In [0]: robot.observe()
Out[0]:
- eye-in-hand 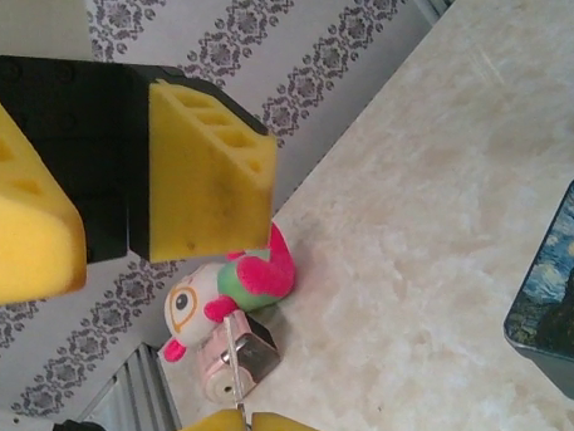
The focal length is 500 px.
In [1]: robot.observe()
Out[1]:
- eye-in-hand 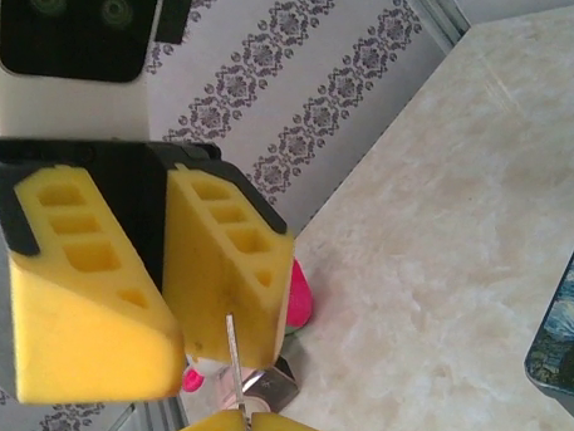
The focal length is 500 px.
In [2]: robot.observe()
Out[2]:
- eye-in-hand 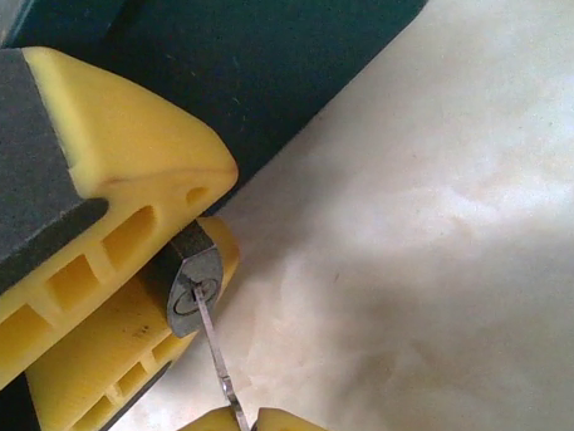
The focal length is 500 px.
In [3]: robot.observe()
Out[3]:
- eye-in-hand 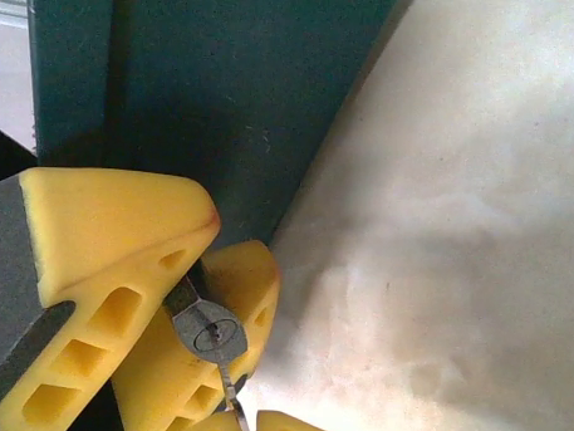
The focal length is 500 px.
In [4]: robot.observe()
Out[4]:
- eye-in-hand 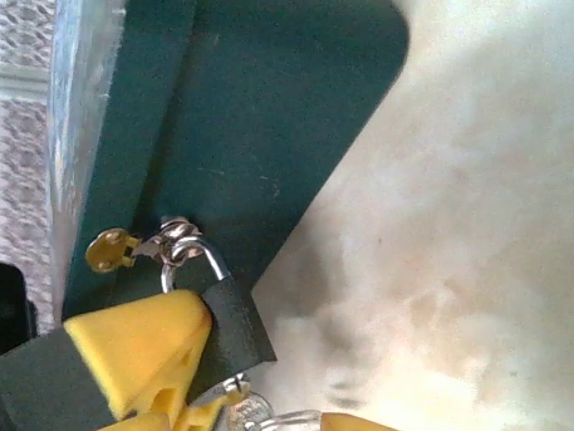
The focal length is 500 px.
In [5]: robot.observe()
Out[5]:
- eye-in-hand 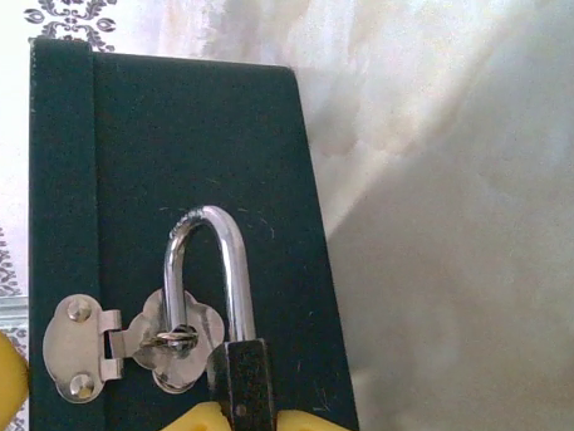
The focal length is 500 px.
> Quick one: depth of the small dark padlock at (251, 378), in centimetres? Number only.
8.1
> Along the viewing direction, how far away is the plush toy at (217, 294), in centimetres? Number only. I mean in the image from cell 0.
58.6
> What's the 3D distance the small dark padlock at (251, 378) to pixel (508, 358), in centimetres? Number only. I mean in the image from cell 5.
4.1
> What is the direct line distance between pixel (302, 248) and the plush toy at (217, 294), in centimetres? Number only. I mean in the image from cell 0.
12.9
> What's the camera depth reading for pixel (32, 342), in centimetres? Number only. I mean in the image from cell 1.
9.3
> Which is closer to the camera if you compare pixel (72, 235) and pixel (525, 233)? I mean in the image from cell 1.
pixel (72, 235)
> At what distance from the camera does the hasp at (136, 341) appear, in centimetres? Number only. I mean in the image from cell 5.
10.8
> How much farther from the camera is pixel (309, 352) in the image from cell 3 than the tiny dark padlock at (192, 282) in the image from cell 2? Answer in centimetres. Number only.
6.0
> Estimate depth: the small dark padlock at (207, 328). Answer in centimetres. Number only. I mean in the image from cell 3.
10.9
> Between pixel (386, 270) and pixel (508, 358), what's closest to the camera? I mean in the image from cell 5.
pixel (508, 358)
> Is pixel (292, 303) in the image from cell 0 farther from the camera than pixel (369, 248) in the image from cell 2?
yes
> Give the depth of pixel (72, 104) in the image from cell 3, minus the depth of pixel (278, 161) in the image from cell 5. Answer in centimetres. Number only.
-3.3
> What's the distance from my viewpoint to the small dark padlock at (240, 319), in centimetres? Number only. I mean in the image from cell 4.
13.9
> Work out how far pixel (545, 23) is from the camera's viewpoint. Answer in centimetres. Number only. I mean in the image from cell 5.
7.4
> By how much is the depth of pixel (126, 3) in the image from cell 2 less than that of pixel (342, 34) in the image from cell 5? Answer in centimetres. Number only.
3.2
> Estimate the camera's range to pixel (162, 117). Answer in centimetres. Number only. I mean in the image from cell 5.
13.4
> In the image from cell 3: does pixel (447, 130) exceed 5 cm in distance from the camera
yes
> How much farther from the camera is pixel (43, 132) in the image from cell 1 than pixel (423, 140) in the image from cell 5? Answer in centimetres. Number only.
4.8
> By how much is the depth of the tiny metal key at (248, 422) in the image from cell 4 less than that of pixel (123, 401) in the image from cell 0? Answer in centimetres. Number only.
56.3
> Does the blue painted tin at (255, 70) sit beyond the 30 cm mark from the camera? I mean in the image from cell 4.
no
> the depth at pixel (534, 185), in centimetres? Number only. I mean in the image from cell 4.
10.2
